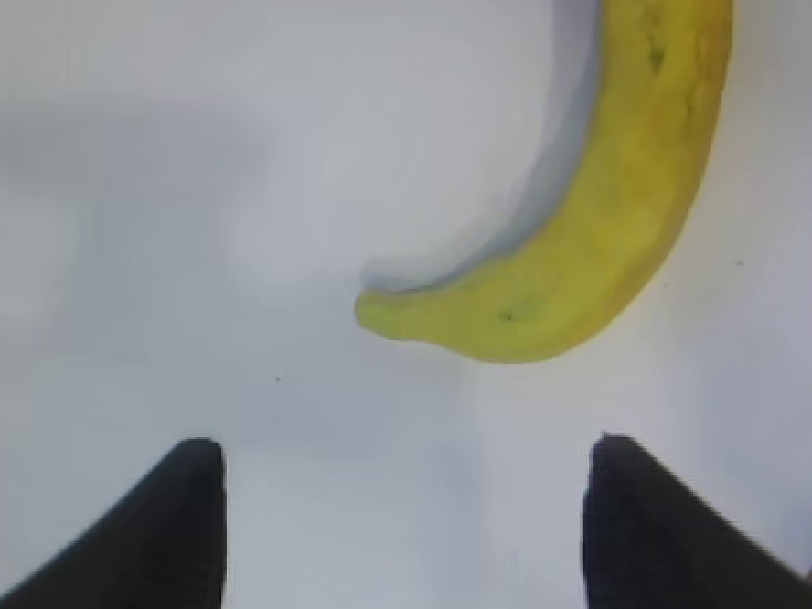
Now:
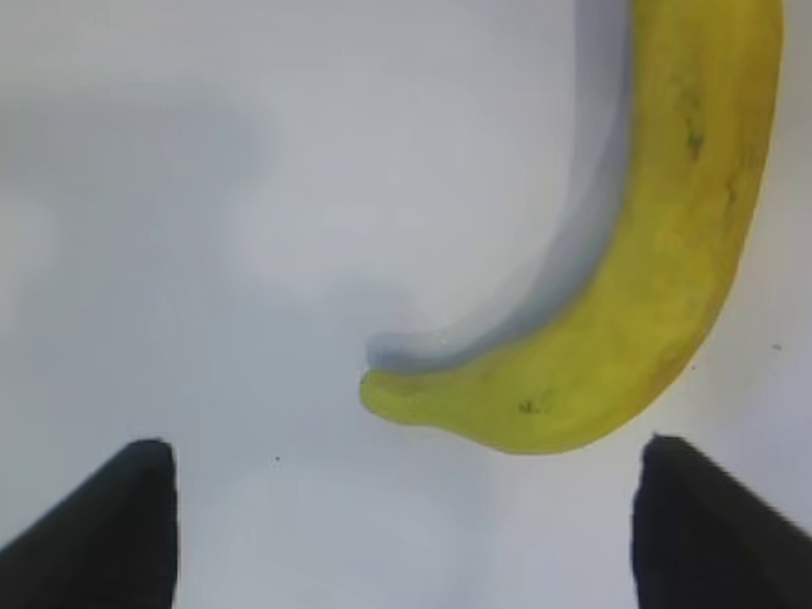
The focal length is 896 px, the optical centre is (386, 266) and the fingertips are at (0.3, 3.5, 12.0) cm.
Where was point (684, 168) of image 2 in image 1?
[646, 81]
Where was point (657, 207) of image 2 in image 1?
[622, 121]
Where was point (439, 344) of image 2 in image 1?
[428, 265]
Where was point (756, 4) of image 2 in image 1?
out of view
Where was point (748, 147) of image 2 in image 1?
[705, 61]
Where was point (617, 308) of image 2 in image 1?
[588, 218]
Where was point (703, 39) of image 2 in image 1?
out of view
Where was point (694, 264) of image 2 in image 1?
[656, 174]
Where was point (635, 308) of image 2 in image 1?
[604, 217]
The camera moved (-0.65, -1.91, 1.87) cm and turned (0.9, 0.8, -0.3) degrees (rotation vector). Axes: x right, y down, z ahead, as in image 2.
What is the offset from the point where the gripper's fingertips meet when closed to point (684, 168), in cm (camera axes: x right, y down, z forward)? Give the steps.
Match in image 1: (646, 81)
Lens distortion: small
Corrected for the turn = (646, 81) rotated by (-0.9, -0.8, 0.3) degrees = (633, 98)
Shift in y = 98 - 168 = -70 px
Pixels from centre = 98 - 266 = -168 px
Depth = (focal length · move down - pixels from centre · move ahead) / shift = (896 · (-1.91) - (-168) · 1.87) / (-70) = (-1711.36 - (-314.16)) / (-70) = -1397.2 / (-70) = 20.0 cm
Right of the camera = (x - centre x) · depth / focal length = (684 - 386) · 20.0 / 896 = 6.7 cm
Down from the camera = (y - centre y) · depth / focal length = (168 - 266) · 20.0 / 896 = -2.2 cm
From the fingertips = (right, down, depth) - fingertips = (6.7, -2.2, 20.0) - (0.3, 3.5, 12.0) = (6.4, -5.7, 8.0) cm
Between the fingers? no
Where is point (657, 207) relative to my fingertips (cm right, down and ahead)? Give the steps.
Match in image 1: (622, 121)
Lens distortion: small
Corrected for the turn = (622, 121) rotated by (-0.9, -0.8, 0.3) degrees = (609, 137)
Shift in y = 137 - 207 = -70 px
Pixels from centre = 137 - 266 = -129 px
Depth = (focal length · move down - pixels from centre · move ahead) / shift = (896 · (-1.91) - (-129) · 1.87) / (-70) = (-1711.36 - (-241.23)) / (-70) = -1470.13 / (-70) = 21.0 cm
Right of the camera = (x - centre x) · depth / focal length = (657 - 386) · 21.0 / 896 = 6.4 cm
Down from the camera = (y - centre y) · depth / focal length = (207 - 266) · 21.0 / 896 = -1.4 cm
From the fingertips = (right, down, depth) - fingertips = (6.4, -1.4, 21.0) - (0.3, 3.5, 12.0) = (6.1, -4.9, 9.0) cm
Between the fingers? no
